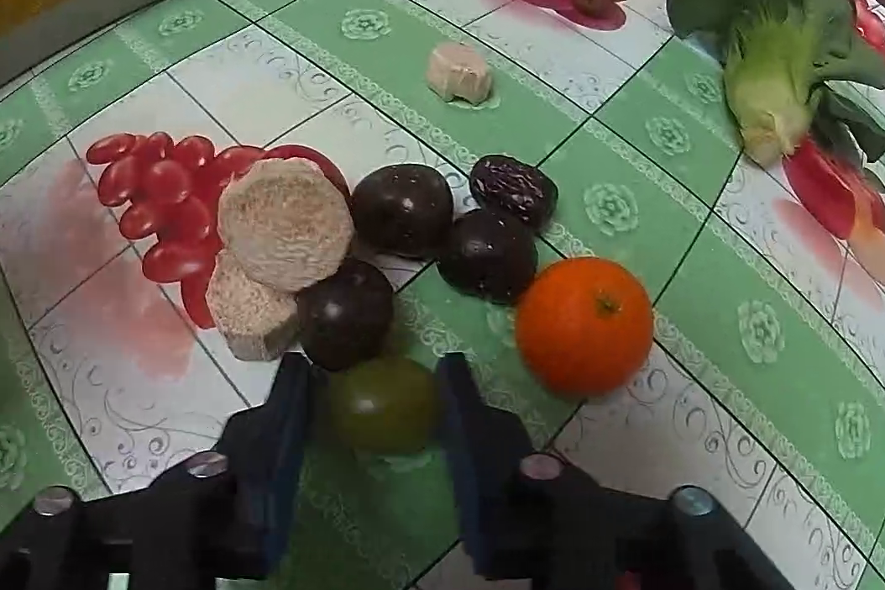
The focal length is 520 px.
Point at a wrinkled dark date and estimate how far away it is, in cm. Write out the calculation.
Position in the image: (512, 191)
Endpoints: (472, 165), (555, 212)
Size in pixels = √((555 - 472)² + (212 - 165)²) = 95 px
Actual size ≈ 2.7 cm
Depth = focal length × actual size / size in pixels = 520 × 2.7 / 95 = 14.8 cm
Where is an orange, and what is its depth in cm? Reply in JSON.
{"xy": [584, 326], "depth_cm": 10.8}
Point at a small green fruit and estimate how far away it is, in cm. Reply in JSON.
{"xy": [384, 403], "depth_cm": 10.8}
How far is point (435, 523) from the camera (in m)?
0.109
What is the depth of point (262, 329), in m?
0.116
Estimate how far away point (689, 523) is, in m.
0.058
